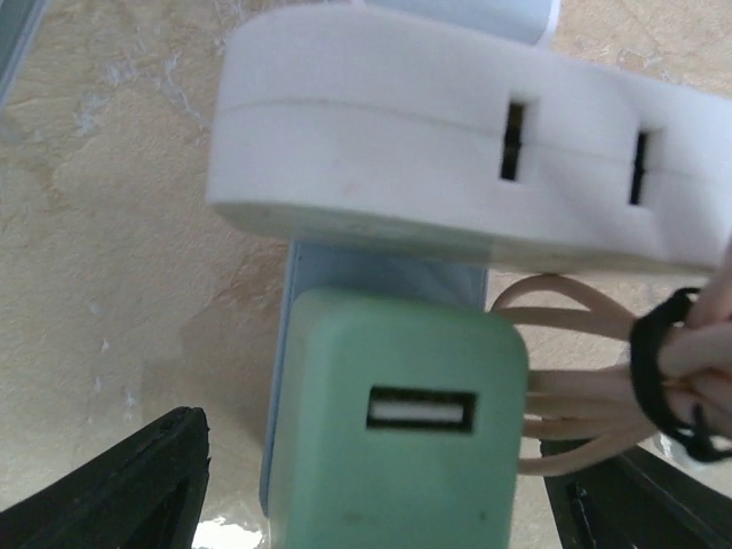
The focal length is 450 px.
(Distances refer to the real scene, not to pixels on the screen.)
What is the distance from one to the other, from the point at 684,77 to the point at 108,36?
169 millimetres

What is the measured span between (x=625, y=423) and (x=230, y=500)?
9.4 cm

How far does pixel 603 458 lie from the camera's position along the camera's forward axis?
2.54 inches

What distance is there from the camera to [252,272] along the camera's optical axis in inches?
4.51

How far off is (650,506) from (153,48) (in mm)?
138

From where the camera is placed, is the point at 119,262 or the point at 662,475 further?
the point at 119,262

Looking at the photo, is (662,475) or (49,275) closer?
(662,475)

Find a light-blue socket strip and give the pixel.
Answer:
(378, 270)

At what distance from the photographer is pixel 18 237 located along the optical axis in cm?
10.4

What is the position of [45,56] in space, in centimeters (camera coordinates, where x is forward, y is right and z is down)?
(10.6, -7.7, -5.3)

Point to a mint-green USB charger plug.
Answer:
[395,435]

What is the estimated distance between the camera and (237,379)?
0.371 ft

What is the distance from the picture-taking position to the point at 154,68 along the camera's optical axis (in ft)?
0.36

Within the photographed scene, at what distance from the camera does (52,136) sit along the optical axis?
0.347ft

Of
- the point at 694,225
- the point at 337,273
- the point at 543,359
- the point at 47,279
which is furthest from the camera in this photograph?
the point at 543,359

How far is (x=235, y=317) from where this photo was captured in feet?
0.37

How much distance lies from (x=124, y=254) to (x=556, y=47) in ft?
0.44

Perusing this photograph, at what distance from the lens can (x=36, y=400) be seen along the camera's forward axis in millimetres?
104

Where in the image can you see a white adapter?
[459,149]

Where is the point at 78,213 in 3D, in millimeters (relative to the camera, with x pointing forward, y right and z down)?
(107, -70, -15)
